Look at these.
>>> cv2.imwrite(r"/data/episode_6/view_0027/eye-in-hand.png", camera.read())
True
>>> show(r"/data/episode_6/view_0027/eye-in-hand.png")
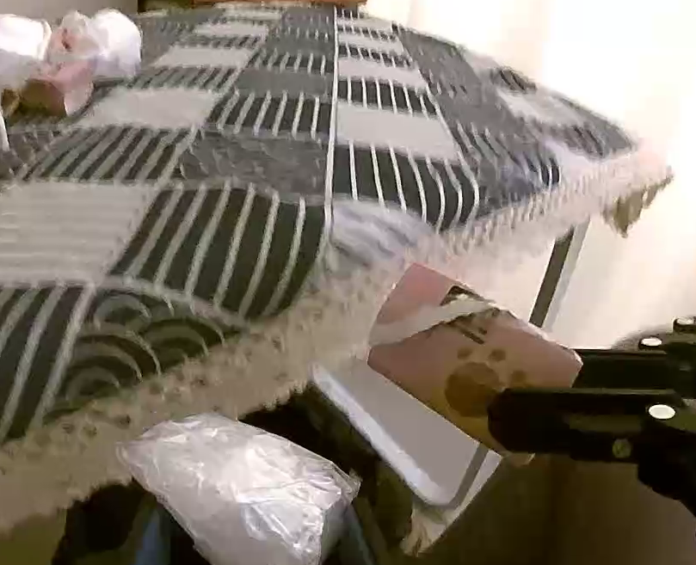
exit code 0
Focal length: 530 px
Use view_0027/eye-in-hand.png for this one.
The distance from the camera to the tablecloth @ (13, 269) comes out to 162 mm.
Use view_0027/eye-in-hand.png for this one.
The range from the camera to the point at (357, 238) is 210 mm.
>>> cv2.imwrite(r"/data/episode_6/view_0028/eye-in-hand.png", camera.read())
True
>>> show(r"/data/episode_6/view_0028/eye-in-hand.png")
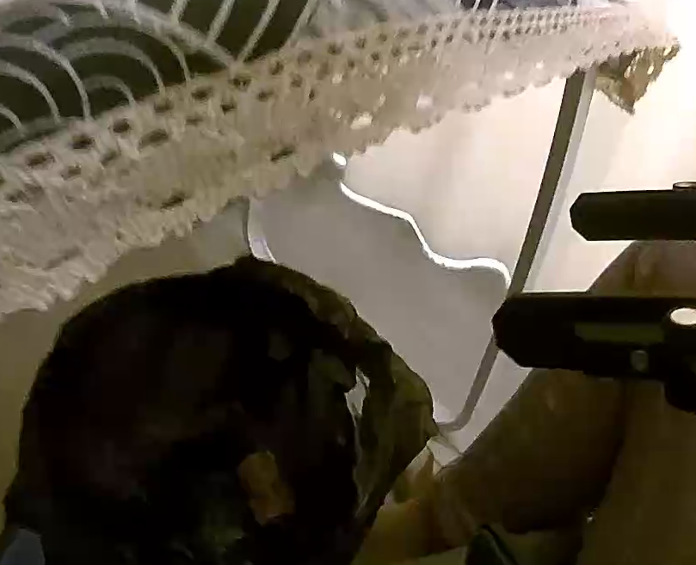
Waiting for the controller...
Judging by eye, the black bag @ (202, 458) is 420 mm from the camera.
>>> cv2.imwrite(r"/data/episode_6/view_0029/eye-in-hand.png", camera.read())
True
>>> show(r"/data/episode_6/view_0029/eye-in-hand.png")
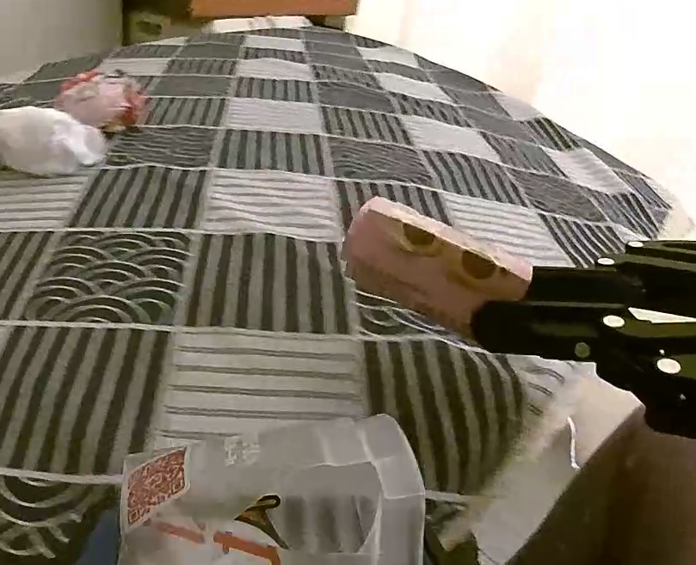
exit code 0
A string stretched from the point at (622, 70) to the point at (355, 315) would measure 858 mm.
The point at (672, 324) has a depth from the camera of 140 mm.
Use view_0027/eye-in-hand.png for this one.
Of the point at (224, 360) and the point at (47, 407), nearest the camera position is the point at (47, 407).
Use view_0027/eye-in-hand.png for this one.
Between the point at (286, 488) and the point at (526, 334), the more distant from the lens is the point at (526, 334).
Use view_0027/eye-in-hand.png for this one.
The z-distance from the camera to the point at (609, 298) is 955 mm.
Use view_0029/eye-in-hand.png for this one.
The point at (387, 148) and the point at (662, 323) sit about 289 mm from each other.
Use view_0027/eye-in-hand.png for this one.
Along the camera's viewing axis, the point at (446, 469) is 987 mm out.
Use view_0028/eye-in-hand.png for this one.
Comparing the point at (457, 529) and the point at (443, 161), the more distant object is the point at (443, 161).
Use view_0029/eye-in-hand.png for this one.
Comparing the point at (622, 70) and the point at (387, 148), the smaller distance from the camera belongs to the point at (387, 148).
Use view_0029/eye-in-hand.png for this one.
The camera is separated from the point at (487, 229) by 329 mm.
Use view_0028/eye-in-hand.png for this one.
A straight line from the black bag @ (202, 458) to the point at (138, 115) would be 377 mm long.
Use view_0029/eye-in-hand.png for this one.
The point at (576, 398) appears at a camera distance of 238 mm.
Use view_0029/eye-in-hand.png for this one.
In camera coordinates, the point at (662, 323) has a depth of 143 mm.
